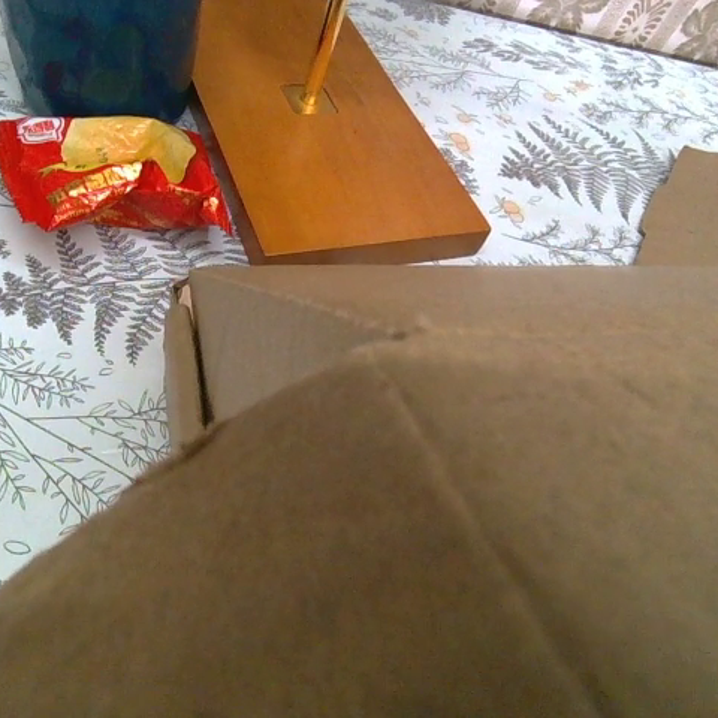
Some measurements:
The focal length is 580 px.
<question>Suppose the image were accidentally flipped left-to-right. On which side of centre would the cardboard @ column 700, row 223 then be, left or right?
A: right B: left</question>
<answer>B</answer>
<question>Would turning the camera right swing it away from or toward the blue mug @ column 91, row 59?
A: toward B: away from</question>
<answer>B</answer>
